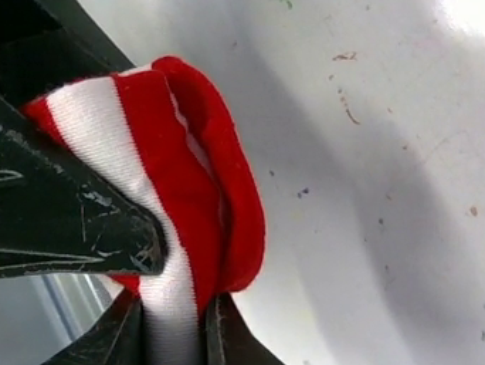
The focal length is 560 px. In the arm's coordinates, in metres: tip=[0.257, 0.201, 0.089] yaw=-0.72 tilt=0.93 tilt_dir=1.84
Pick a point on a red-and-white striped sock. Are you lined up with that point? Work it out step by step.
Red-and-white striped sock: at (152, 127)
Going straight down, the gripper lands at: (350, 219)
Gap right in the picture ~ 0.007 m (measured in the arm's xy plane; from this camera angle, the point appears left of the landing spot)
Gap up in the picture ~ 0.048 m
Picture right, in the arm's axes = (cos(yaw), sin(yaw)) = (cos(-0.72), sin(-0.72)) = (0.752, -0.659)
Picture up, in the arm's axes = (-sin(yaw), cos(yaw)) = (0.659, 0.752)
Move = gap right * picture right + gap up * picture up = 0.007 * (0.752, -0.659) + 0.048 * (0.659, 0.752) = (0.037, 0.031) m
Goal = tip + move = (0.257, 0.201) + (0.037, 0.031) = (0.294, 0.232) m
Length of the move = sqrt(0.037**2 + 0.031**2) = 0.048 m
Lined up (within 0.02 m)? 0.048 >= 0.02, so no
